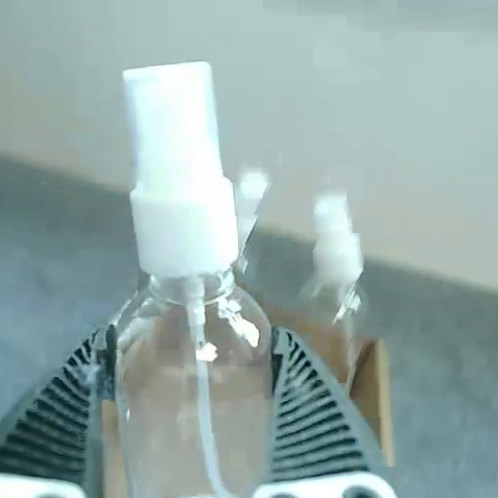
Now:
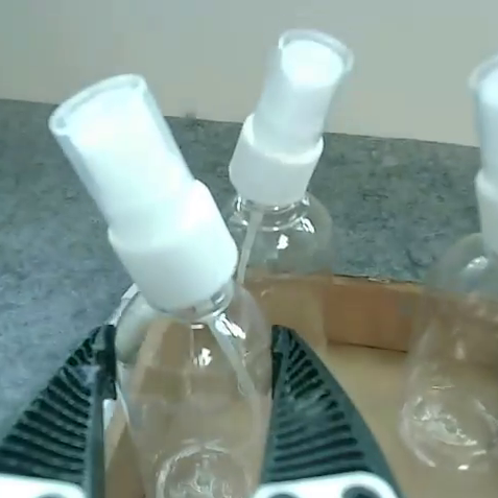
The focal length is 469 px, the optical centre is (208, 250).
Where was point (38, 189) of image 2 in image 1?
[57, 232]
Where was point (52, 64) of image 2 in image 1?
[78, 147]
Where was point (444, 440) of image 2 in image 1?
hidden
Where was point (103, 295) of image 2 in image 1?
[102, 306]
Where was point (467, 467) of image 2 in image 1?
hidden
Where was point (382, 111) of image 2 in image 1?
[305, 220]
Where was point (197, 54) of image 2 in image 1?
hidden
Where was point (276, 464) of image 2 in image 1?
on the gripper
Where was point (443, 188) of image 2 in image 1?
hidden
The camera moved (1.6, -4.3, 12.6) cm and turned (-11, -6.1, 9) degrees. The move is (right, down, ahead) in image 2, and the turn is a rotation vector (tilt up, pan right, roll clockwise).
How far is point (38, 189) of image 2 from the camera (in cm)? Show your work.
Match in image 1: (57, 232)
Lens distortion: small
Without the rotation = (57, 232) rotated by (11, 6.1, -9) degrees = (100, 162)
Parallax in x = 100 - 38 = 62 px
Pixels from centre = 100 - 208 = -108 px
Depth = (focal length · move right - pixels from centre · move ahead) / parallax = (469 · 1.6 - (-108) · 12.6) / 62 = (750.4 - (-1360.8)) / 62 = 2111.2 / 62 = 34.1 cm
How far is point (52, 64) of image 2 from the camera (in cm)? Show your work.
Match in image 1: (78, 147)
Lens distortion: small
Without the rotation = (78, 147) rotated by (11, 6.1, -9) degrees = (102, 71)
Parallax in x = 102 - 52 = 50 px
Pixels from centre = 102 - 208 = -106 px
Depth = (focal length · move right - pixels from centre · move ahead) / parallax = (469 · 1.6 - (-106) · 12.6) / 50 = (750.4 - (-1335.6)) / 50 = 2086 / 50 = 41.7 cm
